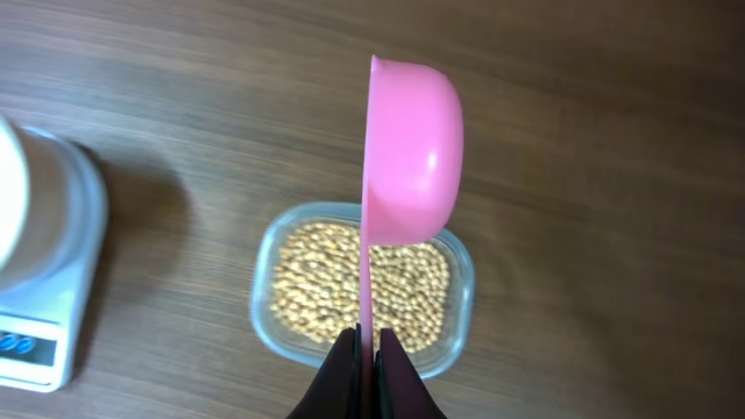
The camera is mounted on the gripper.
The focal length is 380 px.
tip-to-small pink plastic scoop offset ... 1.4 cm to the right, then 4.9 cm up, then 4.4 cm forward
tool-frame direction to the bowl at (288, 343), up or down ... down
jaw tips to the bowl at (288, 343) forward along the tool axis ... 13.7 cm
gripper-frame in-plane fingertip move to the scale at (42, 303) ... 27.9 cm to the left, then 13.4 cm down
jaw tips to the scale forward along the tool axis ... 18.3 cm
